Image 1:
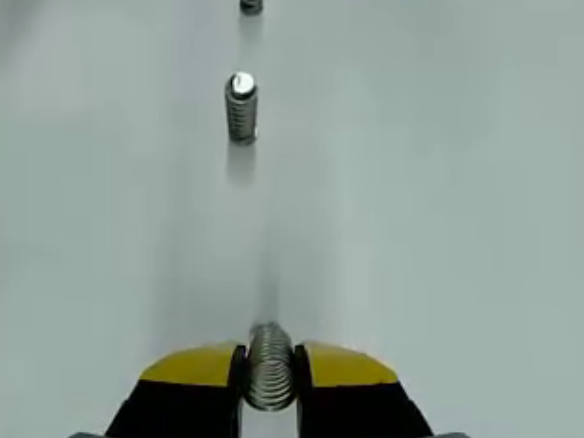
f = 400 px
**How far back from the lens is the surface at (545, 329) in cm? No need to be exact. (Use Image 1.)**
Roughly 22 cm from the viewpoint.

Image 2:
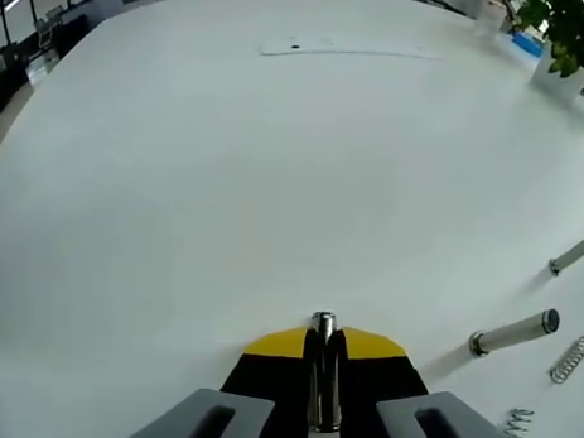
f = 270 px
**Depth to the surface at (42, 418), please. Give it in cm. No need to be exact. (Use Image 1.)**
Roughly 18 cm.

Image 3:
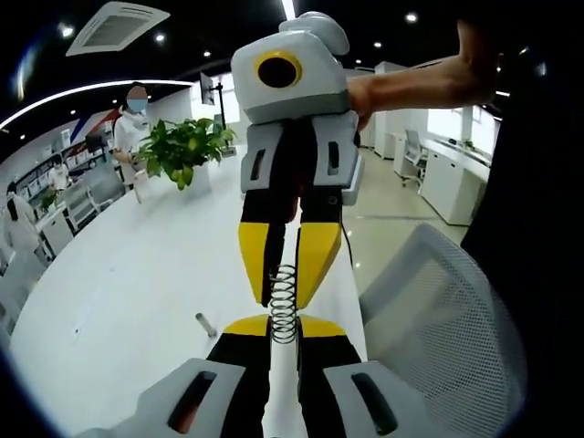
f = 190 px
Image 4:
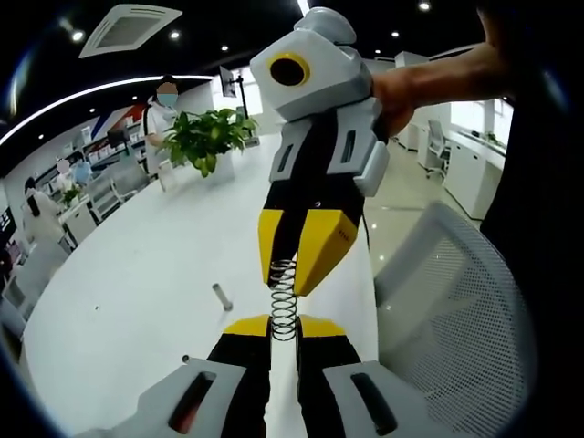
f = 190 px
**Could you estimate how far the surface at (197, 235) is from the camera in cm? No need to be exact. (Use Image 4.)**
About 47 cm.

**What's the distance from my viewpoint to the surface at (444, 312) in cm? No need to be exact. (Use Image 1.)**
The depth is 22 cm.

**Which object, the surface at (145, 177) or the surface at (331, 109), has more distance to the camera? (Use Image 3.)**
The surface at (145, 177), by depth.

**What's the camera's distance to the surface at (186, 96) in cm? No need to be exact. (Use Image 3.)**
422 cm.

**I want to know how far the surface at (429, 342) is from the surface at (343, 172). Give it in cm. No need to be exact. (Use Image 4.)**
About 27 cm apart.

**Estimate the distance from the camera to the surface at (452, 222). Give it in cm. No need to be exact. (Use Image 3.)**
About 167 cm.

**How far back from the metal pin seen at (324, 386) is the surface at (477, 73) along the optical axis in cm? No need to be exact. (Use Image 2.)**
Close to 21 cm.

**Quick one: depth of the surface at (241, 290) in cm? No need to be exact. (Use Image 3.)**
Approximately 33 cm.

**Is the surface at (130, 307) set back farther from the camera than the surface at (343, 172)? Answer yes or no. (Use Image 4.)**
Yes.

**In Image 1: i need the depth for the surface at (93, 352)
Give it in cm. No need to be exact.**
The camera is 19 cm from the surface at (93, 352).

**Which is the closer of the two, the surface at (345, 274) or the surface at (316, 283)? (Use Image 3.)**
It's the surface at (316, 283).

